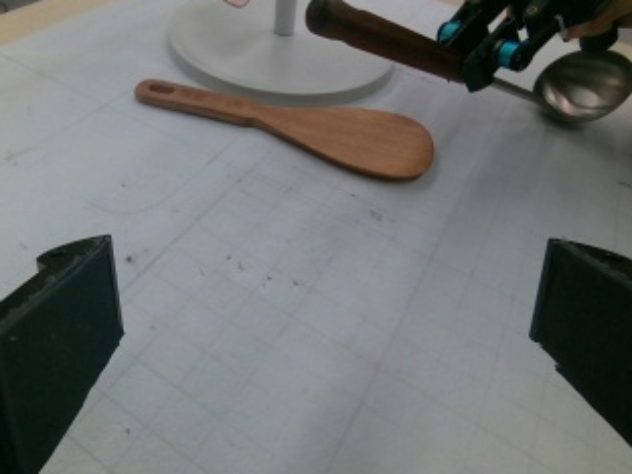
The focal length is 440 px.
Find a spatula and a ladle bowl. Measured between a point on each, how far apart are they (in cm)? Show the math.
Spatula: pixel (329, 134), depth ≈ 30.9 cm
Ladle bowl: pixel (584, 86), depth ≈ 35.2 cm
Difference in the image plane ≈ 21.8 cm
Depth difference = 35.2 - 30.9 = 4.3 cm
Straight-line distance = √(difference in the image plane² + depth difference²) = √(21.8² + 4.3²) = 22.2 cm
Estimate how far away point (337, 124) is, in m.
0.318
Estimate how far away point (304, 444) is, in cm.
17.7
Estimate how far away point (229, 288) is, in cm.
22.5
